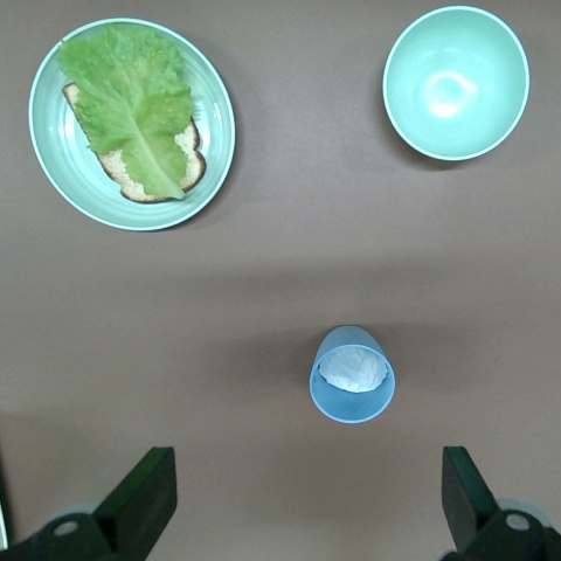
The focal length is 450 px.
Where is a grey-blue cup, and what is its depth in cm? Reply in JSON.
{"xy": [344, 406], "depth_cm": 45.6}
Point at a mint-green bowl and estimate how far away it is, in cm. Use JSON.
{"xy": [456, 81], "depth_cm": 46.0}
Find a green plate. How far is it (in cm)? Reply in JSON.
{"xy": [71, 166], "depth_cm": 46.2}
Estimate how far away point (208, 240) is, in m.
0.493
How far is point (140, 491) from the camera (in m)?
0.123
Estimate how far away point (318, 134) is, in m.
0.474
